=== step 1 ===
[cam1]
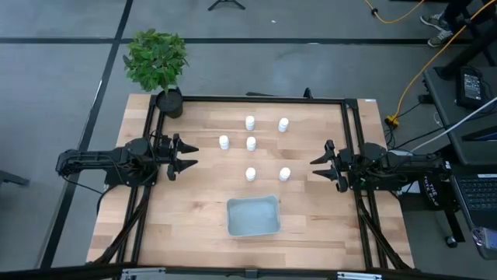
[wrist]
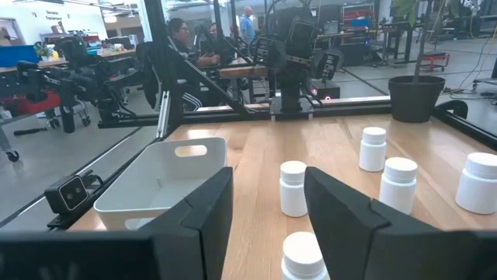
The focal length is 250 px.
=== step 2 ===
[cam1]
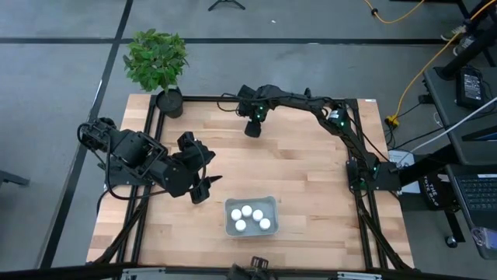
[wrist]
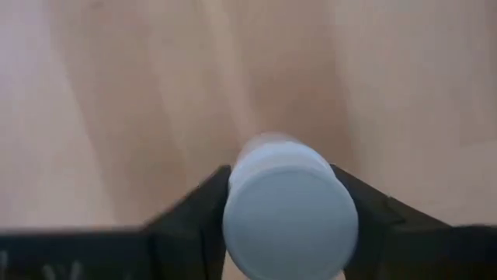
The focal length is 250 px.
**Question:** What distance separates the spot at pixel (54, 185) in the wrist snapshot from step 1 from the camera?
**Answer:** Roughly 38.8 cm.

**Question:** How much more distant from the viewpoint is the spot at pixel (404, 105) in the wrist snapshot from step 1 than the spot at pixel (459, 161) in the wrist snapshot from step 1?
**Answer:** Roughly 17.7 cm.

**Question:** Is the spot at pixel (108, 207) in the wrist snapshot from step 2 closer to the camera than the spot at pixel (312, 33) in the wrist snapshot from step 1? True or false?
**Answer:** True.

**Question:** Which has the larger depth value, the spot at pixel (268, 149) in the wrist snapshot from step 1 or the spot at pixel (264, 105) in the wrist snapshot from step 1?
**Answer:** The spot at pixel (264, 105) in the wrist snapshot from step 1.

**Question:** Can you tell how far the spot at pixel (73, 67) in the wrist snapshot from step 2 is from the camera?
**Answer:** Roughly 14.1 cm.

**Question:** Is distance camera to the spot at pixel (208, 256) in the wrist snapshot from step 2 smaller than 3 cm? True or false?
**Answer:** False.

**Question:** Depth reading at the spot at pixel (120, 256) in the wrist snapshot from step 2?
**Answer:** Roughly 3.6 cm.

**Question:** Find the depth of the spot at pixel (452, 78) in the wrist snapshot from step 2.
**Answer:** Roughly 12.1 cm.

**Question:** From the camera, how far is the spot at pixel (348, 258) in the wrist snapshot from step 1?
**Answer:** Roughly 6.8 cm.

